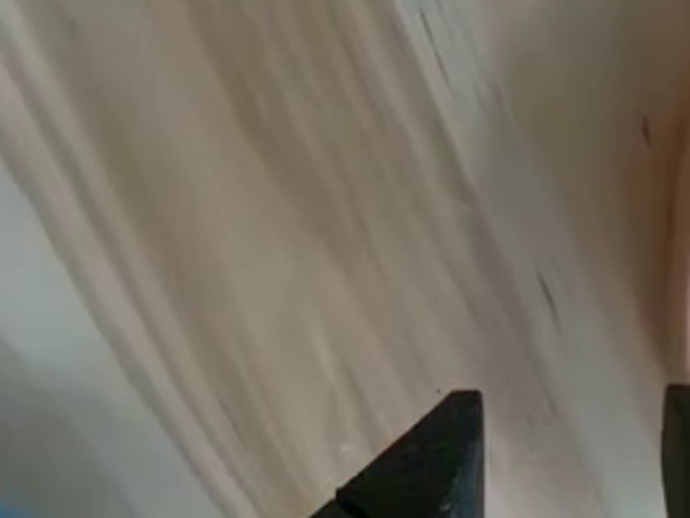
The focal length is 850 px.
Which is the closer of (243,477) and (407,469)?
(407,469)

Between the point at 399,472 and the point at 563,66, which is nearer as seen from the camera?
the point at 399,472

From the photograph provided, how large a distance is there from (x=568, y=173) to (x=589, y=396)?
4.6cm

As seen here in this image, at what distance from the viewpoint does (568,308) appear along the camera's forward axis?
15.2 centimetres

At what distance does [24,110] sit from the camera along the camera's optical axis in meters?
0.13

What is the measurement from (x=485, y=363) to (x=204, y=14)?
7.6 cm

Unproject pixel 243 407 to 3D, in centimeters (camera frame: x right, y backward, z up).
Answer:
(-1.7, -15.2, -2.6)

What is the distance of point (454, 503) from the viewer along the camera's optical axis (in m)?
0.07

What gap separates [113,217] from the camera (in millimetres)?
139

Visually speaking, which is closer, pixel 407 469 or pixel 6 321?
pixel 407 469

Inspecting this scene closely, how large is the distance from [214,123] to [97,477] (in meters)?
0.07

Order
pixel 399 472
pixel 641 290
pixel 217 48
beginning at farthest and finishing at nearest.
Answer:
pixel 641 290
pixel 217 48
pixel 399 472

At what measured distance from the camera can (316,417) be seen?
6.06 inches

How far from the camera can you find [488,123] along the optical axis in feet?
0.46

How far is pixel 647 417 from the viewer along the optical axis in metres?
0.16

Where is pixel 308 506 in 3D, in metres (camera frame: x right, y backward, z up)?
(-0.006, -0.160, -0.046)

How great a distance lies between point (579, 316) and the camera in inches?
6.03

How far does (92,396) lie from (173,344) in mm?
16

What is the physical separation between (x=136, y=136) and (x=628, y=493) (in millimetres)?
117

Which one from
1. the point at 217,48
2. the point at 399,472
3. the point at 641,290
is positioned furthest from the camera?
the point at 641,290

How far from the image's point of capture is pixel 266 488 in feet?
0.52

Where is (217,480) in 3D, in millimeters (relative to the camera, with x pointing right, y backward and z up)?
(-22, -156, -40)
